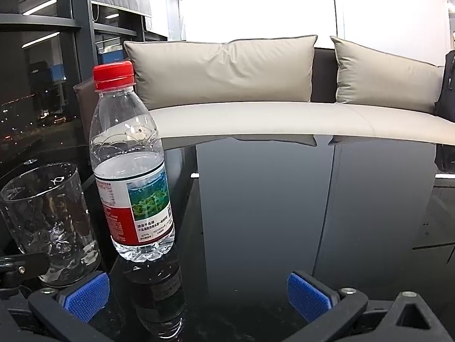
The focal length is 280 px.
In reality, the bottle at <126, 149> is 6.0 cm wide.
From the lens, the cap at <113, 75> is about 19.4 cm away.
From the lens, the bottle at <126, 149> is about 21.1 cm away.
